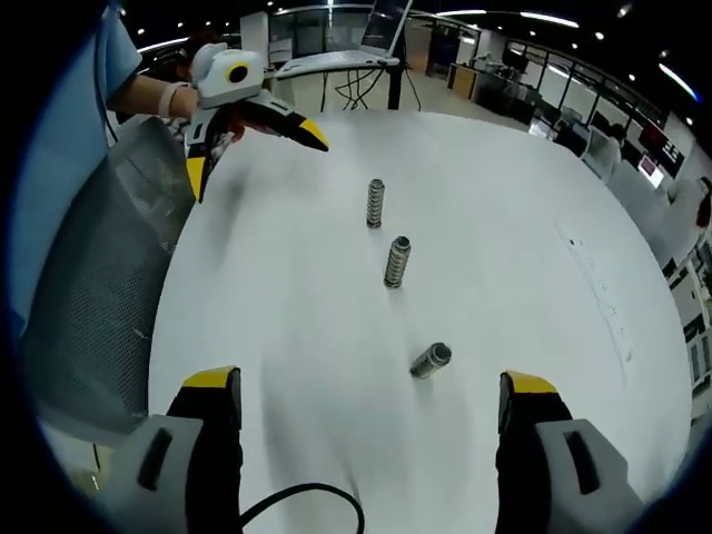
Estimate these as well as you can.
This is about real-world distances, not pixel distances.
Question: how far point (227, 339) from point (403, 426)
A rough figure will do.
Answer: 16 centimetres.

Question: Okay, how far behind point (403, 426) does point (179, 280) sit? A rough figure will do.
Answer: 6 centimetres.

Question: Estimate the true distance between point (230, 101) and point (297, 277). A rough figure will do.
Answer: 23 centimetres.

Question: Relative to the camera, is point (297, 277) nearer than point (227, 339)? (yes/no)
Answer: No.

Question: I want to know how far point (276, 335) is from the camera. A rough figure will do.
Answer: 18 centimetres.

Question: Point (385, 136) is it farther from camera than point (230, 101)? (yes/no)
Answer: Yes.

